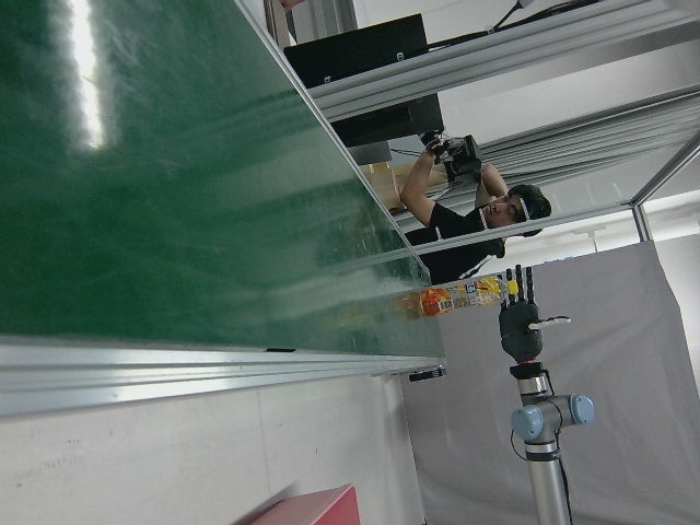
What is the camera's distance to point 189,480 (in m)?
0.53

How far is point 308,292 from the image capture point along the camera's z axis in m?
0.37

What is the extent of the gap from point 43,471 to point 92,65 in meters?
0.32

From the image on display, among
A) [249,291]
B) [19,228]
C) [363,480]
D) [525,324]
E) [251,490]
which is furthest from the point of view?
[525,324]

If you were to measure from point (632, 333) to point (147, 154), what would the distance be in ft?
5.73

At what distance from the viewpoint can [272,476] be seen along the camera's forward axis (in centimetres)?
71.3

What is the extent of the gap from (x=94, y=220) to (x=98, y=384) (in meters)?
0.05

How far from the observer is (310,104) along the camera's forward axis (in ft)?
1.66

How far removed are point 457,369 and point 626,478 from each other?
1.972ft

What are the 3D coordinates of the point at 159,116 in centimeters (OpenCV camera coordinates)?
(-8.4, -6.4, 22.0)

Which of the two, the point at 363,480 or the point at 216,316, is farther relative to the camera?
the point at 363,480

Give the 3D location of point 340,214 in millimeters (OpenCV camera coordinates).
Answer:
(-12, -51, 546)

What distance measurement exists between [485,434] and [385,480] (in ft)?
1.75

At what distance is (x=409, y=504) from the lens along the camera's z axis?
152.0 cm

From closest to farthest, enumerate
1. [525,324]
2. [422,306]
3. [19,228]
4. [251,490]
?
[19,228] < [251,490] < [422,306] < [525,324]

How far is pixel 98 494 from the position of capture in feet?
1.34

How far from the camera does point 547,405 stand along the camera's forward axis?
1264mm

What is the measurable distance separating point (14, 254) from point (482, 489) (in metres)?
1.78

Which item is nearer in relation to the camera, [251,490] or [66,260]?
[66,260]

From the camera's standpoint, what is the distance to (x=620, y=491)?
5.115 ft

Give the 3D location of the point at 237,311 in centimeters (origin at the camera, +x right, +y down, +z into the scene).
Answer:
(-5.8, 2.5, 25.5)

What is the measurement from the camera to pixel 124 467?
0.44 metres

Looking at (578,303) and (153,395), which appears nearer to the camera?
(153,395)
